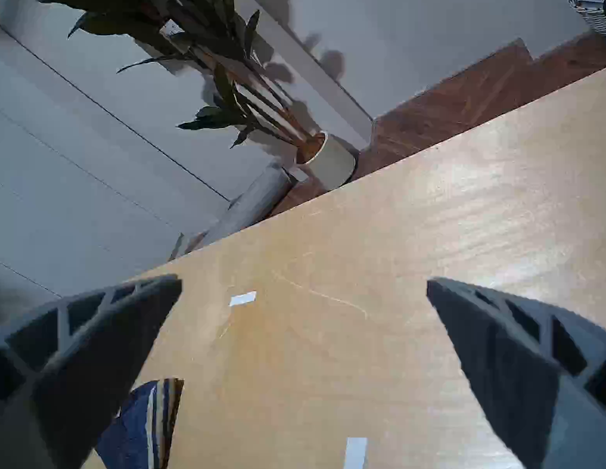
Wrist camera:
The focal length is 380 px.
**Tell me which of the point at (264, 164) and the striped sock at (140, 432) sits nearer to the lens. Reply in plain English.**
The nearer one is the striped sock at (140, 432).

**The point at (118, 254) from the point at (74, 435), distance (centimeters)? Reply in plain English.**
Around 275.8 centimeters.

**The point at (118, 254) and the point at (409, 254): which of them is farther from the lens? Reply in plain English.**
The more distant is the point at (118, 254).

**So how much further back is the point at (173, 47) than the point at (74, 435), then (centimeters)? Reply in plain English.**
Around 129.2 centimeters, I think.

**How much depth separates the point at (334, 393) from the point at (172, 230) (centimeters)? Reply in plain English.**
Just about 263.4 centimeters.

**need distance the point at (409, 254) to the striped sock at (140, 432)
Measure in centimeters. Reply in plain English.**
About 30.9 centimeters, straight-line.

